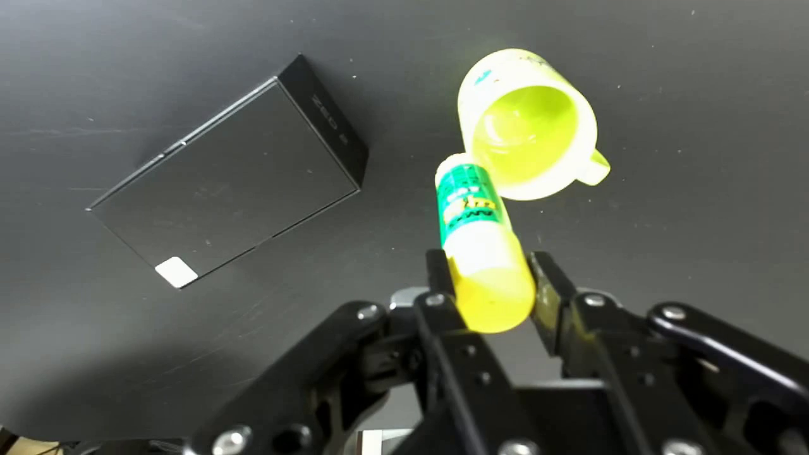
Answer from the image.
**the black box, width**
101 mm.

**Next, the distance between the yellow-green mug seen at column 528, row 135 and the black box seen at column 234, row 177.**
240 mm.

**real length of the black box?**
209 mm.

